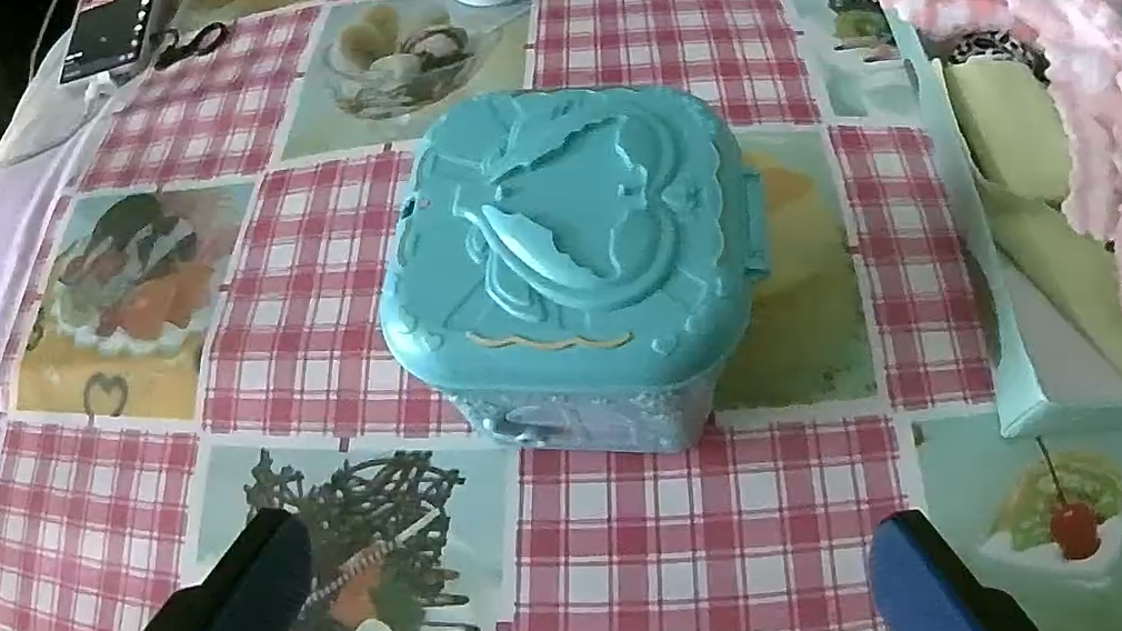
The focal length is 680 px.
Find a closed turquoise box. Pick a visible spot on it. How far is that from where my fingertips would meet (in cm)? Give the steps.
Where the fingertips would meet: pixel (585, 501), depth ~ 13.1 cm
Closed turquoise box: pixel (577, 250), depth ~ 14.0 cm
Forward = object depth - fingertip depth = 14.0 - 13.1 = 0.9 cm
Right of the fingertips ~ -0.2 cm
Down from the fingertips ~ -5.0 cm
Straight-line distance = sqrt(forward**2 + right**2 + down**2) = sqrt(0.9**2 + (-0.2)**2 + (-5.0)**2) = 5.1 cm
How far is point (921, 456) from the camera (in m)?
0.20
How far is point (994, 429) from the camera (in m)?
0.20
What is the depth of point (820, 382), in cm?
21.2
